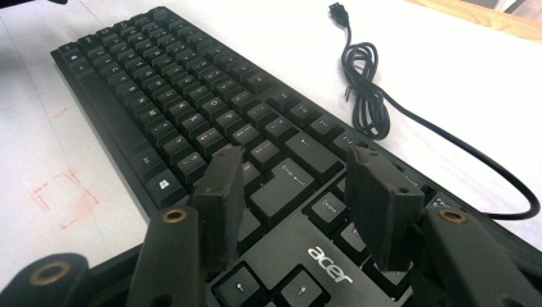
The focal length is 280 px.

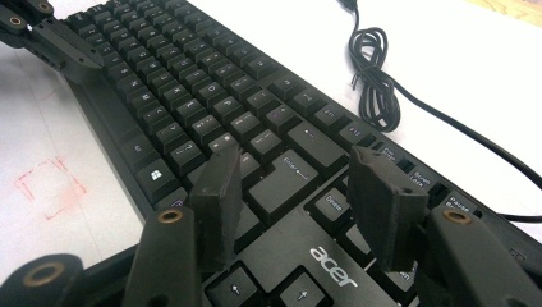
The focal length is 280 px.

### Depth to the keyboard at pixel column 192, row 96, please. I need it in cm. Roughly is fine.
18

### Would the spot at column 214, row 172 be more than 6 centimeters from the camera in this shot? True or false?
True

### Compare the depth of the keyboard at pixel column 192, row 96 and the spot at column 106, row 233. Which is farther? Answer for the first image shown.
keyboard at pixel column 192, row 96

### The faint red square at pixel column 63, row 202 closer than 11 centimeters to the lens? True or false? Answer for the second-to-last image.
False

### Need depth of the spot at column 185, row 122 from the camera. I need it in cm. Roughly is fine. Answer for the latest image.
17

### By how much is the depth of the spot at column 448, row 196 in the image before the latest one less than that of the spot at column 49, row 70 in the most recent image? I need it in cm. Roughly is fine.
10

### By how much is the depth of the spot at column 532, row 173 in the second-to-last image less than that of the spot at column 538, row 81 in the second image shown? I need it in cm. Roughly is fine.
4

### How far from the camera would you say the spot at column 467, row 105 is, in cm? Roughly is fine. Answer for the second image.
20

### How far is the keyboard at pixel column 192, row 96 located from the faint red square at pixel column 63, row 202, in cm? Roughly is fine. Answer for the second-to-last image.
11

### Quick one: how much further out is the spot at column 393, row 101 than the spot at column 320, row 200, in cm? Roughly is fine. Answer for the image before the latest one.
4

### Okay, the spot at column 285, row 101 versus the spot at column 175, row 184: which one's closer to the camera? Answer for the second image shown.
spot at column 175, row 184

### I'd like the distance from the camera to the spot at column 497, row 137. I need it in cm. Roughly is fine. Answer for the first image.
20

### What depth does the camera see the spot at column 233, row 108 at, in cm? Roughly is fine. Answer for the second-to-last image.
20

